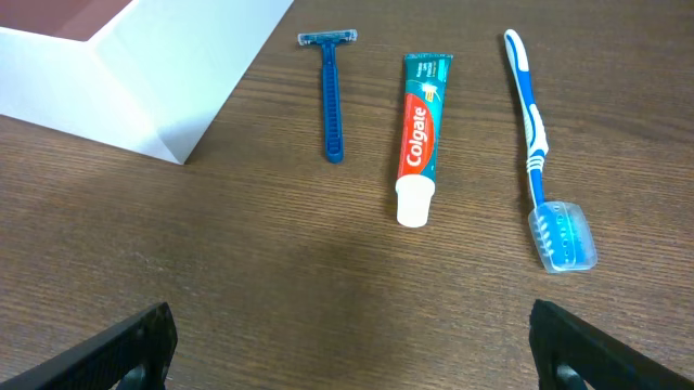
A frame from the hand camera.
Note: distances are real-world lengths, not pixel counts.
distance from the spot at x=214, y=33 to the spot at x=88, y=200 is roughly 13.6 cm
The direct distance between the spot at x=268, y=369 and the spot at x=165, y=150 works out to 14.6 cm.
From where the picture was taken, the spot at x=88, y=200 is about 22.2 cm away.
